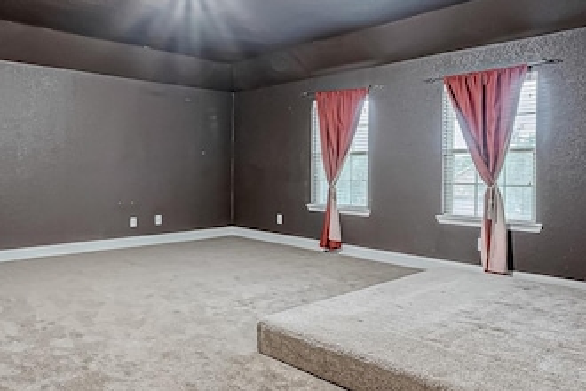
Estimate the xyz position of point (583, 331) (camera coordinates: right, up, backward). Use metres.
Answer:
(1.59, -0.74, -3.24)

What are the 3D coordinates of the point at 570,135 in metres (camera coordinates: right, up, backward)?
(2.33, 0.55, -4.77)

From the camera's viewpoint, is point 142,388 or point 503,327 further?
point 503,327

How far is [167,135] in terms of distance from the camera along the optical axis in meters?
6.81

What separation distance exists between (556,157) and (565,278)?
1046 mm

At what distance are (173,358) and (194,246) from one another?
12.7 feet

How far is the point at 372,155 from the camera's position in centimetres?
611

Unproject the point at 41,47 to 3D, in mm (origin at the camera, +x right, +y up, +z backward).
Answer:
(-2818, 1663, -4980)

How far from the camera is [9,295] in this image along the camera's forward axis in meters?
3.75

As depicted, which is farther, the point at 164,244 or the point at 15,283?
the point at 164,244

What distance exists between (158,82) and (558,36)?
4587 millimetres

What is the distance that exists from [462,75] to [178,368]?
13.4ft

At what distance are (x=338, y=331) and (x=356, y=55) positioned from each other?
154 inches

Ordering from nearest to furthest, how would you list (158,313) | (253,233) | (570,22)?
(158,313) → (570,22) → (253,233)

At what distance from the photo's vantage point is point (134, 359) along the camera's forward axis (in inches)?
107

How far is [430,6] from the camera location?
4.75 metres

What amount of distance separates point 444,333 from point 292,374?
872 millimetres

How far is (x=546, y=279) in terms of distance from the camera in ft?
16.1

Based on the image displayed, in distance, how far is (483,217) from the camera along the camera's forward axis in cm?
517

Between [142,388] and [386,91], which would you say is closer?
[142,388]

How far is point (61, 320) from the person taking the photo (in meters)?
3.26

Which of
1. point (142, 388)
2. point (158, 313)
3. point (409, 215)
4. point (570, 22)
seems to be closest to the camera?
point (142, 388)

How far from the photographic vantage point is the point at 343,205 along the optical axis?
253 inches
